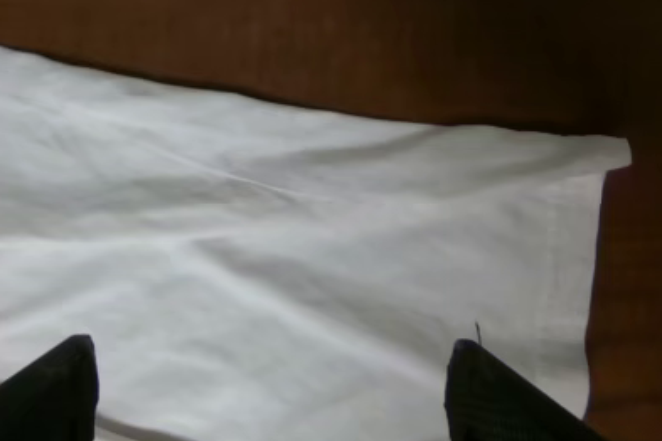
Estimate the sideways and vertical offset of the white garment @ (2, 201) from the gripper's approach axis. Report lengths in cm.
left: 13.9cm / down: 5.4cm
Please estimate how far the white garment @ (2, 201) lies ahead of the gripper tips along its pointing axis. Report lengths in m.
approximately 0.176m
